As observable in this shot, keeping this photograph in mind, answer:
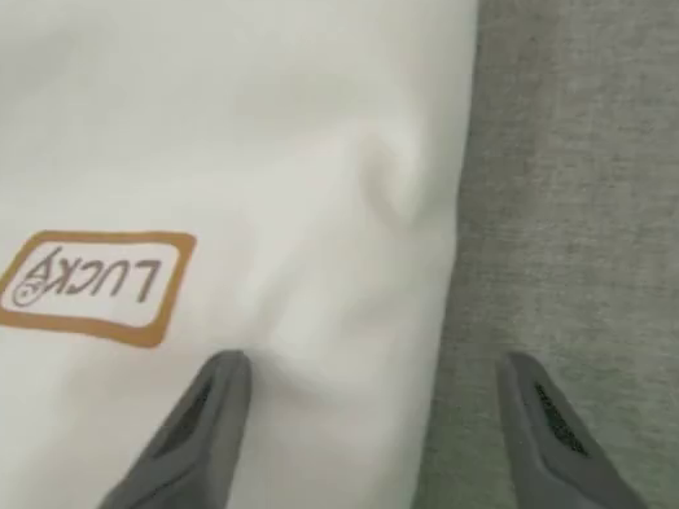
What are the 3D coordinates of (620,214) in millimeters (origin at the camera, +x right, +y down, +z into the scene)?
(56, -8, 126)

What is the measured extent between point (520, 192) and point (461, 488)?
2.47 inches

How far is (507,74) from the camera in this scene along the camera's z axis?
0.146 metres

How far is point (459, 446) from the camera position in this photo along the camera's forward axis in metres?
0.118

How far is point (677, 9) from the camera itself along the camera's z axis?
0.450ft

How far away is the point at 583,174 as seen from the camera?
13.1 cm

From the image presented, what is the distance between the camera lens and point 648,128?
0.424 ft

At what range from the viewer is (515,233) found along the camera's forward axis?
0.437 ft

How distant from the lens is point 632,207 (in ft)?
0.410

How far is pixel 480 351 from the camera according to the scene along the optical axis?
0.126 m

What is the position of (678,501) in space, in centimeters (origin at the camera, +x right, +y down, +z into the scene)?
(5.8, 4.2, 10.1)

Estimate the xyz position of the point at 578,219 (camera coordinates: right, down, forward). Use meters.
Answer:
(0.048, -0.007, 0.129)

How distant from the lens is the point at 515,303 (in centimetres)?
12.7
